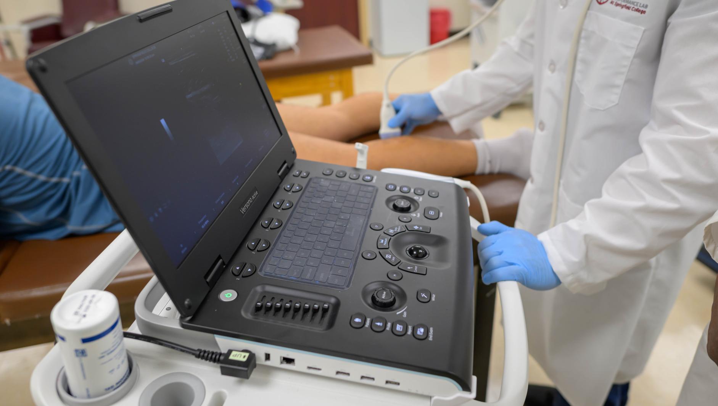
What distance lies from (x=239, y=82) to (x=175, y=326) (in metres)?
0.35

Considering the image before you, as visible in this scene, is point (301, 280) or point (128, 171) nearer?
point (128, 171)

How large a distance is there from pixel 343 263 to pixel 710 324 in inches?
19.1

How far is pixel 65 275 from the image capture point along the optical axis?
1060 mm

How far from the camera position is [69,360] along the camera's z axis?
16.0 inches

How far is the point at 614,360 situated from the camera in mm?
996

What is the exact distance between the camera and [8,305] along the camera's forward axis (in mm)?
1021

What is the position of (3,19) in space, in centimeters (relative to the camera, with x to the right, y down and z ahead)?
(-280, -145, 371)

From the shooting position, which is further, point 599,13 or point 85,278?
point 599,13

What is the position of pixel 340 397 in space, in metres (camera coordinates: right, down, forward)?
(-0.02, 0.19, 0.46)

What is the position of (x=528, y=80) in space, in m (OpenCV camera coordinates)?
(0.42, -0.30, 1.16)

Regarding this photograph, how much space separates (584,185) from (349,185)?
0.48 metres

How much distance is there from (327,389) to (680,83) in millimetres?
622

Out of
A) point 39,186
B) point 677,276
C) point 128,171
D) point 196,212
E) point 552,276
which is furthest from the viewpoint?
point 39,186

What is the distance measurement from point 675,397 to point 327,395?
51.2 inches

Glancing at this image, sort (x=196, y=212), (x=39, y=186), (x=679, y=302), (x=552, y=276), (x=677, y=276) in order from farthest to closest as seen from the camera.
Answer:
(x=679, y=302), (x=39, y=186), (x=677, y=276), (x=552, y=276), (x=196, y=212)

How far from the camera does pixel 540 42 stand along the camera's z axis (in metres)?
1.02

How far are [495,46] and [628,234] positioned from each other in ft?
7.87

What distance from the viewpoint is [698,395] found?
761mm

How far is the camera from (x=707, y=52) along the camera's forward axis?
0.62 meters

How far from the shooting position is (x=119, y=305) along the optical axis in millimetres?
1091

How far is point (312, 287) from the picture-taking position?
0.51 metres

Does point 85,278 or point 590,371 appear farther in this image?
point 590,371
